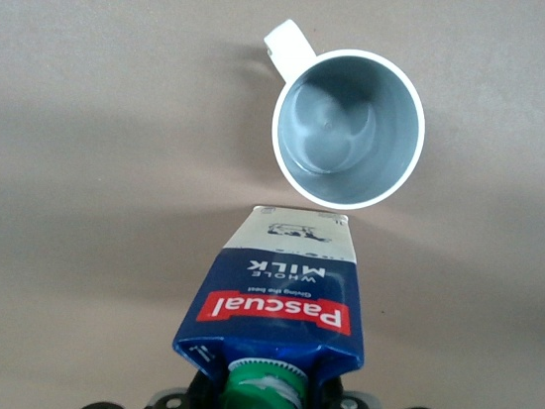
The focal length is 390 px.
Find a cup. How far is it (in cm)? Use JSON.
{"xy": [348, 118], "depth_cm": 28.8}
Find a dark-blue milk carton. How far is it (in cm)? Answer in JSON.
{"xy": [271, 329], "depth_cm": 13.2}
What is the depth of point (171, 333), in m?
0.344
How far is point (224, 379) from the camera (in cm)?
14.0
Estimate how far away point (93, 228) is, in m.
0.312
